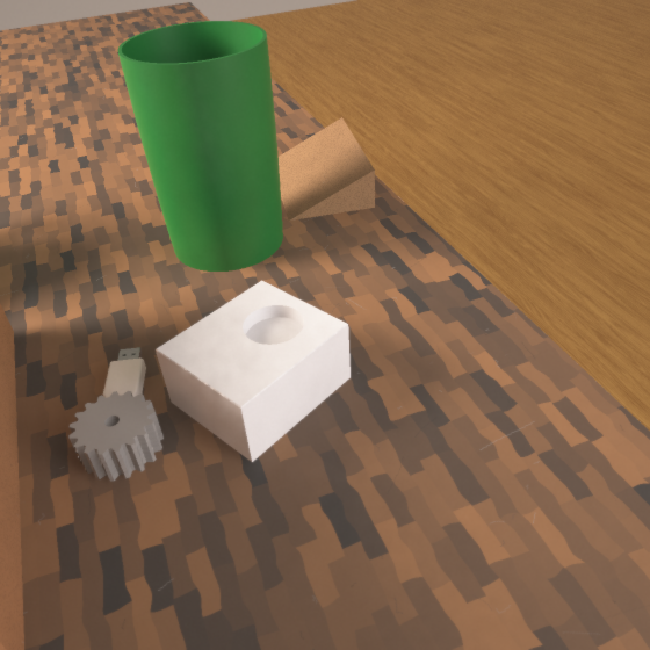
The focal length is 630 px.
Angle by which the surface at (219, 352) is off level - 0°
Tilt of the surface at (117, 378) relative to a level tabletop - 0°
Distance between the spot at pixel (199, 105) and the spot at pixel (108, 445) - 19.4 centimetres
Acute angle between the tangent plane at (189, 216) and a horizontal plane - 88°
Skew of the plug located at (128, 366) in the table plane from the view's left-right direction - 84°
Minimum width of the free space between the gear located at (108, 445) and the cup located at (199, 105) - 13.3 centimetres
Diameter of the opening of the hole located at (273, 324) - 3.2 centimetres
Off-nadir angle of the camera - 51°
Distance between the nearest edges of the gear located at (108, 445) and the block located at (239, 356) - 1.5 centimetres
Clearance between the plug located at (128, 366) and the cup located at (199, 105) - 8.8 centimetres
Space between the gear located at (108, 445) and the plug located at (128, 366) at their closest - 0.6 centimetres
